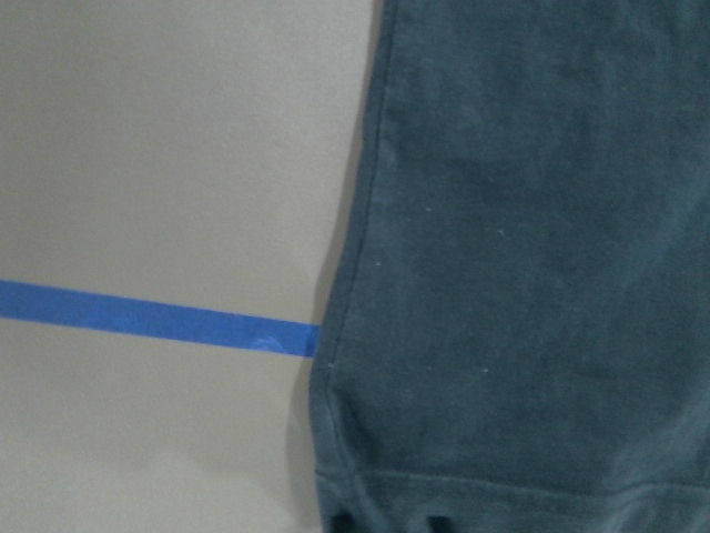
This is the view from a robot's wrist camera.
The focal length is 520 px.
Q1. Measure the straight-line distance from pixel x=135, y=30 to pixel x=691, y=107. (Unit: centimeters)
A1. A string stretched from pixel x=135, y=30 to pixel x=691, y=107 would measure 16.8 cm.

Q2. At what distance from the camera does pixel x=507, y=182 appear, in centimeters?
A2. The range from the camera to pixel x=507, y=182 is 15.7 cm.

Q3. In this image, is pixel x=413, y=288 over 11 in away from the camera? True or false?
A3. false

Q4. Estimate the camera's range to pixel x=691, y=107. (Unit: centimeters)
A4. Measured from the camera, pixel x=691, y=107 is 16.5 cm away.

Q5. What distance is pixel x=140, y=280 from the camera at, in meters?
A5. In this image, the depth of pixel x=140, y=280 is roughly 0.143 m.

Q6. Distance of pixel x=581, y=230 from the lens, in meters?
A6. The depth of pixel x=581, y=230 is 0.163 m.

